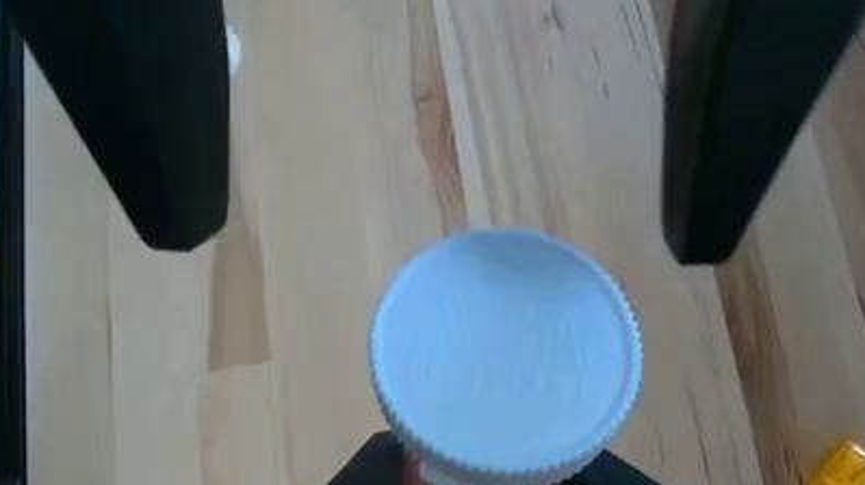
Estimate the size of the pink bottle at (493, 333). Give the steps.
Real size ≈ 2.8 cm
Edge pixels: (440, 238), (572, 475)
Size in the image = sqrt((572 - 440)^2 + (475 - 238)^2) = 271 px
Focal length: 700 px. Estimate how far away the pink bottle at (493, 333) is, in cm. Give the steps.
Distance from the camera = focal length * real size / size in the image = 700 * 2.8 / 271 = 7.2 cm
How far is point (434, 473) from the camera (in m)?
0.070
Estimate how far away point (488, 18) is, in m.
0.303
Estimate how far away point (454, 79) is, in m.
0.303
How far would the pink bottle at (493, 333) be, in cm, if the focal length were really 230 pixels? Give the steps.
Distance from the camera = focal length * real size / size in the image = 230 * 2.8 / 271 = 2.4 cm
